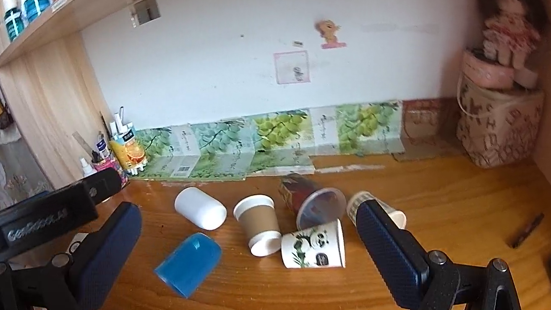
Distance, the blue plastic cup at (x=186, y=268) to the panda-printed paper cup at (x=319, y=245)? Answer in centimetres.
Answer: 19.2 centimetres
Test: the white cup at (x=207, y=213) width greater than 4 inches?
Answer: Nope
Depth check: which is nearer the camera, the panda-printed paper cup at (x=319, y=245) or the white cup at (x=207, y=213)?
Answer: The panda-printed paper cup
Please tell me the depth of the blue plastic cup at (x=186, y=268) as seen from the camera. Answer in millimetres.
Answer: 332 millimetres
